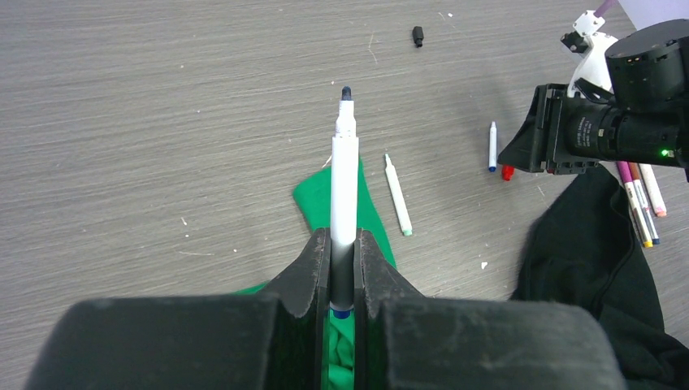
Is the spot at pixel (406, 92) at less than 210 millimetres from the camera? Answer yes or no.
no
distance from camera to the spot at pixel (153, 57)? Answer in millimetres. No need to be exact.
The depth is 456 millimetres.
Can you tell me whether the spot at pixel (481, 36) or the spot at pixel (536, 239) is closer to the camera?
The spot at pixel (536, 239) is closest.
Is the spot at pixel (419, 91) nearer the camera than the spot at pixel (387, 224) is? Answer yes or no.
no
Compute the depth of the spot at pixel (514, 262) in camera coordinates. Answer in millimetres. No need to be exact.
Around 456 millimetres.
